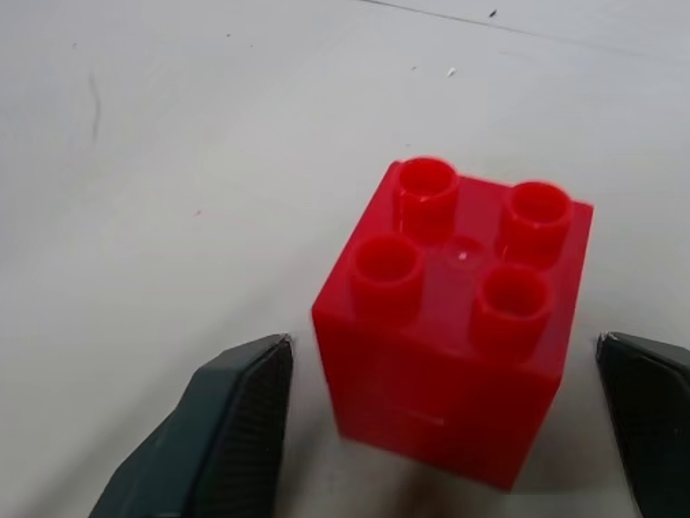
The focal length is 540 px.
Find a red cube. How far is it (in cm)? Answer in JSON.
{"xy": [444, 307], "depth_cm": 7.3}
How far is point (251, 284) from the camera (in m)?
0.12
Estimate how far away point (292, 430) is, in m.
0.10
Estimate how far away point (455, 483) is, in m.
0.10
